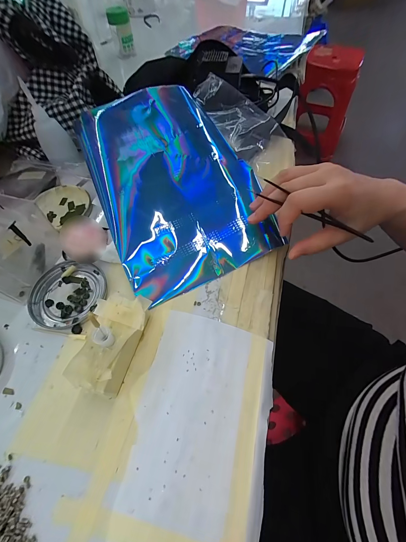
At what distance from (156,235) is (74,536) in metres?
0.257

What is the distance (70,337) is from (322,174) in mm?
291

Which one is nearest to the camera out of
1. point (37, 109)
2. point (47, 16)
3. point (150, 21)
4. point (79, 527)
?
point (79, 527)

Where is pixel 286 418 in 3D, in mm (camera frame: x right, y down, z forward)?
(162, 285, 459)

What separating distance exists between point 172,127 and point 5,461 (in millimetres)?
395

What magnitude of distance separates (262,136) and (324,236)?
214mm

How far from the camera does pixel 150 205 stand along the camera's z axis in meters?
0.291

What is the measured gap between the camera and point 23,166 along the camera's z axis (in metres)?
0.358

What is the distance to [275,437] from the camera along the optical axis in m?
0.452

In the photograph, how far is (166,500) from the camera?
6.85 inches

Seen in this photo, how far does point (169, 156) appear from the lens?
31.3cm

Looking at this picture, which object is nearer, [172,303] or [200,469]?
[200,469]

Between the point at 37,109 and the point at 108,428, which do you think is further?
the point at 37,109

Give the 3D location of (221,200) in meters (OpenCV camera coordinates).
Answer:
(0.023, -0.088, 0.295)

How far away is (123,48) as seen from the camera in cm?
57.6

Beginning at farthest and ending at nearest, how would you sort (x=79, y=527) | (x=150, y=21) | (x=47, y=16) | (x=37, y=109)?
(x=150, y=21) → (x=47, y=16) → (x=37, y=109) → (x=79, y=527)

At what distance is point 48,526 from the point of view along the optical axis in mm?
170

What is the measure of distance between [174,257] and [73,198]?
18.5 centimetres

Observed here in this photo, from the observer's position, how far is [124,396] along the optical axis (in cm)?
21.1

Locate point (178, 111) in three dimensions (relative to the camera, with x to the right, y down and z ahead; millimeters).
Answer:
(-36, -232, 347)

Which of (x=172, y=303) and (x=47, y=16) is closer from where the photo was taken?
(x=172, y=303)

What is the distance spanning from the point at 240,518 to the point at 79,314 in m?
0.218

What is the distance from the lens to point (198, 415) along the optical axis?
0.202m
